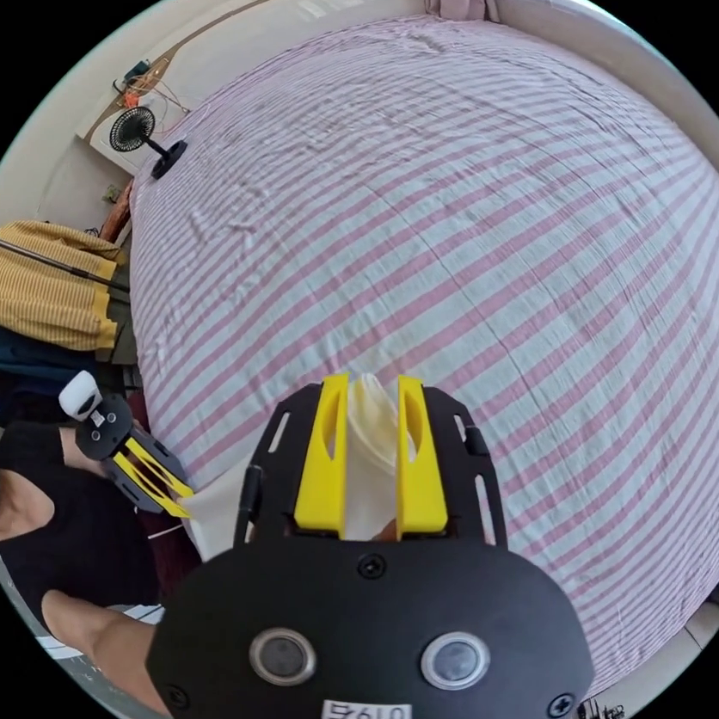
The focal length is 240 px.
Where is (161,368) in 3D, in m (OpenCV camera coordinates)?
(-0.405, 0.010, 0.397)

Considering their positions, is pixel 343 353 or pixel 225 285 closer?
pixel 343 353

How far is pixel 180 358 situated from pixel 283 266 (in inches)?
9.94

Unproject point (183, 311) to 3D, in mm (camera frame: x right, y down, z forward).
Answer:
(-353, -101, 409)

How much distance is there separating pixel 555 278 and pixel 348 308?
25.4cm

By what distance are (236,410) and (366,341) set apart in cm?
20.7

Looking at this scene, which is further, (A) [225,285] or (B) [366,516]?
(A) [225,285]

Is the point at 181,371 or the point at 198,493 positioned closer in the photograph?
the point at 198,493

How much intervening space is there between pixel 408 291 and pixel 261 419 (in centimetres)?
24.1

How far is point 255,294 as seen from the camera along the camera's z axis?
0.334 meters

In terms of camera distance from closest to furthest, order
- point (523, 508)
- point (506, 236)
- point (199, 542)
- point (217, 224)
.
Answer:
1. point (523, 508)
2. point (506, 236)
3. point (199, 542)
4. point (217, 224)

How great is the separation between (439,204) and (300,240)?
0.660 feet

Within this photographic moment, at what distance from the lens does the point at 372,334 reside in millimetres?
271

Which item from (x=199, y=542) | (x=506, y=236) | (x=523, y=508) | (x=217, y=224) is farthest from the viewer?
(x=217, y=224)

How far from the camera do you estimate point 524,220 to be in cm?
23.9

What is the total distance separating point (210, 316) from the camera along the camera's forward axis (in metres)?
0.361

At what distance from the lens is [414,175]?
29.6cm

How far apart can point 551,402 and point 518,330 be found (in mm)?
87

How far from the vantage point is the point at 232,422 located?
31.0 cm

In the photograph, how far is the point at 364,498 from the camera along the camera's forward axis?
0.763 feet

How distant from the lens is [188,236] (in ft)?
1.527

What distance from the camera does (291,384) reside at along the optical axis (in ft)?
0.934

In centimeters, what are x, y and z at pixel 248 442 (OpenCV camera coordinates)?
(-15.2, 11.0, 29.7)
